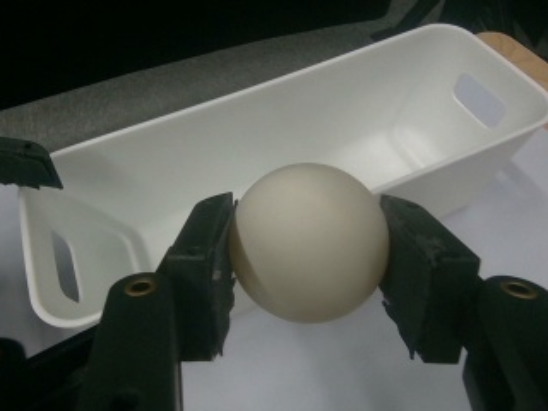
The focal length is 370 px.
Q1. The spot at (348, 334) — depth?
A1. 234 millimeters

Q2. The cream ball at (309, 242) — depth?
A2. 72 millimeters

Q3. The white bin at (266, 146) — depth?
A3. 261 millimeters

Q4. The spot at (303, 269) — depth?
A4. 73 millimeters

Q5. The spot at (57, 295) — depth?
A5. 166 millimeters

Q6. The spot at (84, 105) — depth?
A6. 1256 millimeters

